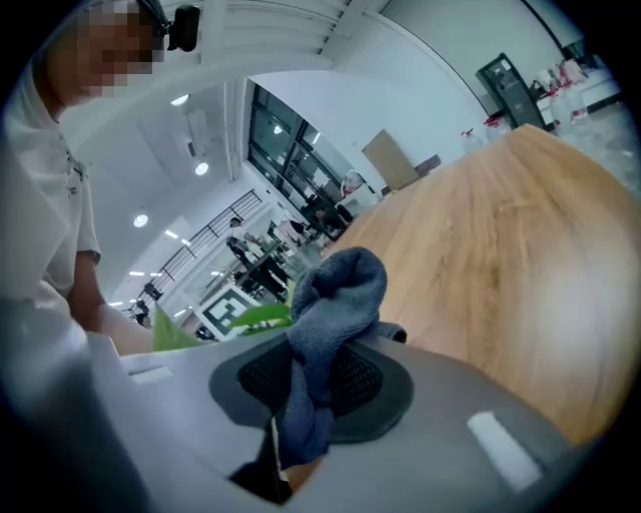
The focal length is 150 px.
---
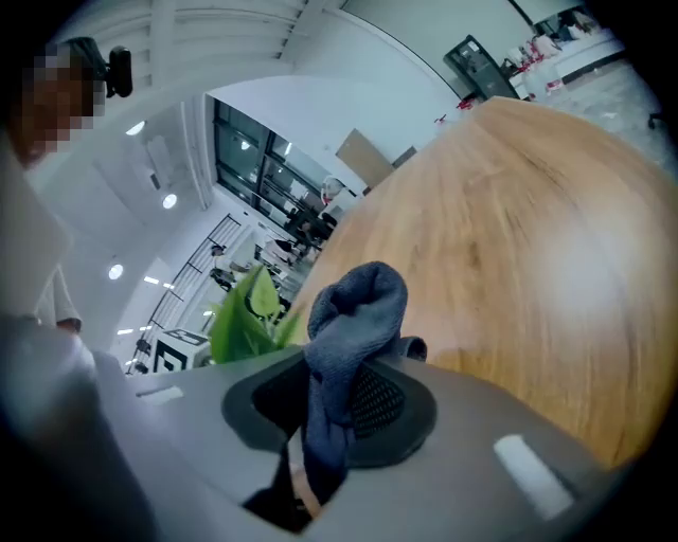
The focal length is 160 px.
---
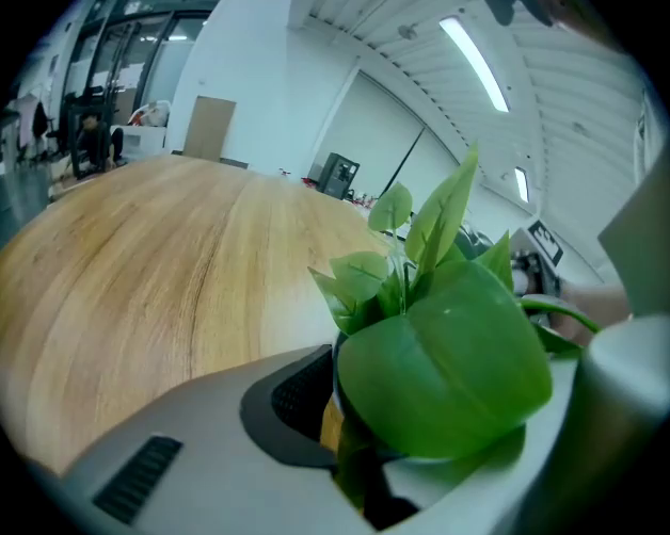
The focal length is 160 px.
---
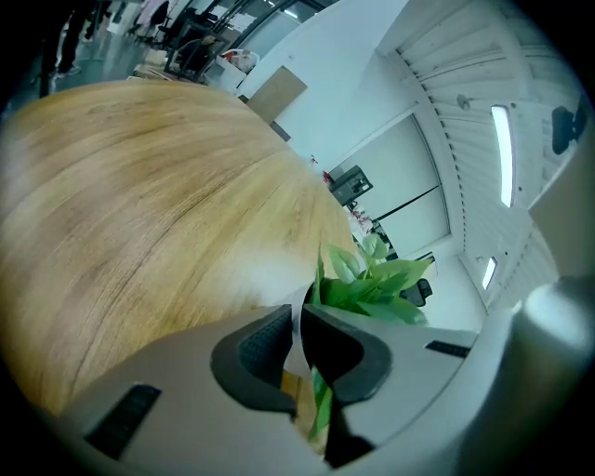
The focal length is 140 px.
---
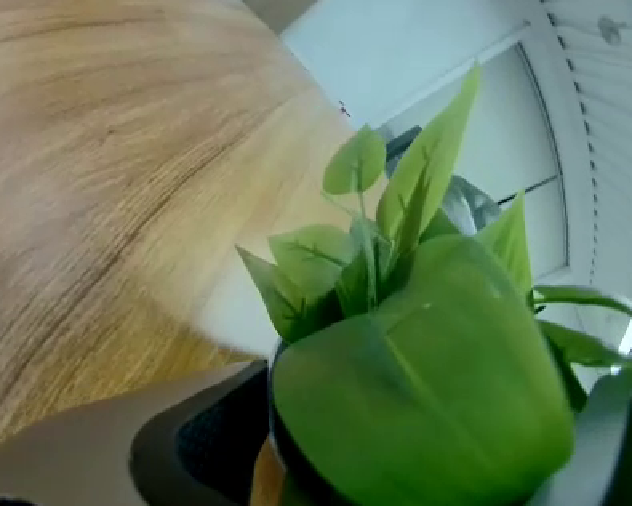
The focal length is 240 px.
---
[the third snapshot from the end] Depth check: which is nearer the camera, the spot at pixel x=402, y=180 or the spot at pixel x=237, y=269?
spot at pixel x=237, y=269
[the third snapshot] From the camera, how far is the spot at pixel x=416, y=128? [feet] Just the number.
8.3
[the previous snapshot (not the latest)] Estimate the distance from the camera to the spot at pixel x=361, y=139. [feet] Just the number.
7.3
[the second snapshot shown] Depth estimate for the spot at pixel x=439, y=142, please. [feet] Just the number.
1.4
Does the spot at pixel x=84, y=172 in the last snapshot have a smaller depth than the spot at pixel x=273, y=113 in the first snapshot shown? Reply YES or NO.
YES
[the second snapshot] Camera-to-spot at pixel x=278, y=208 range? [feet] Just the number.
17.0
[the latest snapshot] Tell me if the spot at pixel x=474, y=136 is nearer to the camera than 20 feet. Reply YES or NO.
YES
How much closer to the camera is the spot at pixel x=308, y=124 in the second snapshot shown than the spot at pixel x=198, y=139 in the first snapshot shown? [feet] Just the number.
4.4
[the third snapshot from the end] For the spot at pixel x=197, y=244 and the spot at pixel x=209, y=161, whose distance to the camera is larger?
spot at pixel x=209, y=161
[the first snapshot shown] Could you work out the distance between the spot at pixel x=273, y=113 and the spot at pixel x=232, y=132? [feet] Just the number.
5.9
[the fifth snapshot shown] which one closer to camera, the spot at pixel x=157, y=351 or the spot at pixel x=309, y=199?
spot at pixel x=157, y=351
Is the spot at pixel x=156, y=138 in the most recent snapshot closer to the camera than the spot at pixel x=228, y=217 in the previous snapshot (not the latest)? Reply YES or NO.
YES
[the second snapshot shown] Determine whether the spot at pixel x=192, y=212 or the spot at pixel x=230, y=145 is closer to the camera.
spot at pixel x=230, y=145
